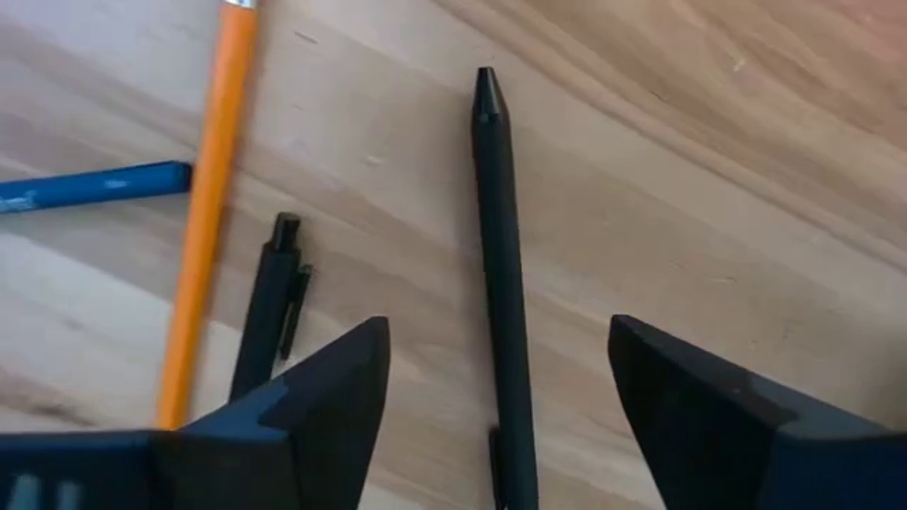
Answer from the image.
If the gripper's fingertips can go 40 millimeters, is the black pen at 502,296 close enough to reach in a straight line?
=> Yep
Which side of the orange pencil at 209,199 are the gripper jaws on in the image, right or left?
=> Right
Given that the black pen at 502,296 won't move, must the blue pen at 87,190 go left or right to reach it?
=> Right
If the black pen at 502,296 were slid to the orange pencil at 209,199, which way would it move in the image, down or up?
=> Up
In the direction the gripper is pointing, would moving 42 millimeters leave the fingertips short of the orange pencil at 209,199?
=> Nope
In the image, to move the blue pen at 87,190 to the black pen at 502,296, is the direction down or up?
=> Down
